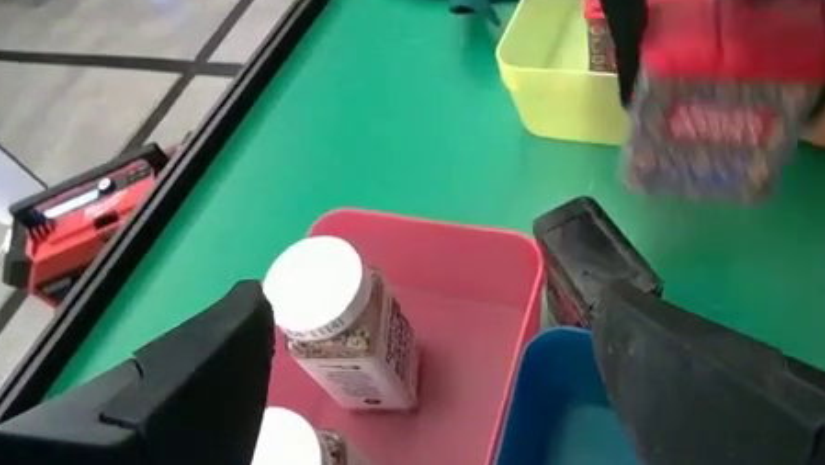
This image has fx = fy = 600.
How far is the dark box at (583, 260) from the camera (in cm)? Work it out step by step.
Physical size ≈ 3.9 cm
Opposite edges: (545, 278), (628, 241)
Size in the image = sqrt((628 - 545)^2 + (278 - 241)^2) = 91 px
Depth = focal length * physical size / size in the image = 600 * 3.9 / 91 = 25.7 cm
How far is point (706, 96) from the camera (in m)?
0.232
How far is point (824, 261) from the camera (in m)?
0.299
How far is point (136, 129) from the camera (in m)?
2.044
